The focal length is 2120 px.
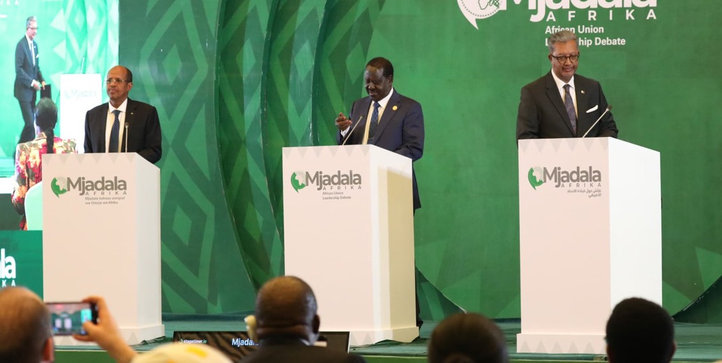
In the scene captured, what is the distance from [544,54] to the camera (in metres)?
15.1

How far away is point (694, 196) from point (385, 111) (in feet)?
11.6

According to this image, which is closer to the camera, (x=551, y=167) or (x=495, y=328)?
(x=495, y=328)

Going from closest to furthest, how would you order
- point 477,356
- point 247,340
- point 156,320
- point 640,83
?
point 477,356 → point 247,340 → point 156,320 → point 640,83

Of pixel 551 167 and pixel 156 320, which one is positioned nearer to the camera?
pixel 551 167

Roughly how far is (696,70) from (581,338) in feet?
17.0

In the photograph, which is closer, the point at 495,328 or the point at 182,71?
the point at 495,328

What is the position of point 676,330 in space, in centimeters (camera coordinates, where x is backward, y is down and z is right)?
(-1355, 95, 201)

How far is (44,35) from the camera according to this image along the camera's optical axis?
52.0 ft

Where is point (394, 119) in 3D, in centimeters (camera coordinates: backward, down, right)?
(-1206, -35, 19)

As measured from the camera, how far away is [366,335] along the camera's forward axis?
10.9 metres

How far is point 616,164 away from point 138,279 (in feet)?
9.64

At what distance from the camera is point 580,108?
11.1 m

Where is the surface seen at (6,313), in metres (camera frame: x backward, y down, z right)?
(-4.33, 0.27, -0.72)

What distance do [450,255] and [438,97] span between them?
1152 mm

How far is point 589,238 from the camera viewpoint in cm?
998

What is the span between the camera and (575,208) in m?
10.0

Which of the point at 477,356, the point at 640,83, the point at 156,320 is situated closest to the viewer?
the point at 477,356

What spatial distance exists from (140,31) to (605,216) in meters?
6.39

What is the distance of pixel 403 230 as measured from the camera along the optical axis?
11742mm

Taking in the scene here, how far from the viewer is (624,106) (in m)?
14.9

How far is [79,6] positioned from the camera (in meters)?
15.9

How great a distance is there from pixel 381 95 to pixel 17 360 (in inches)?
312
